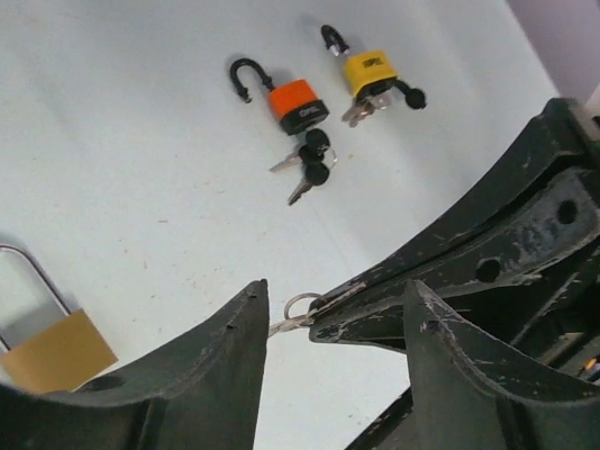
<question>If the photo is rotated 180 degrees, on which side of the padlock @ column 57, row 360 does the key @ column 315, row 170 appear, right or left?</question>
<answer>Left</answer>
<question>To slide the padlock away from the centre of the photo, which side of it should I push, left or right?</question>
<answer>Right</answer>
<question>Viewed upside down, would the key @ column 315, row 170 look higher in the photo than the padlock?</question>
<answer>No</answer>
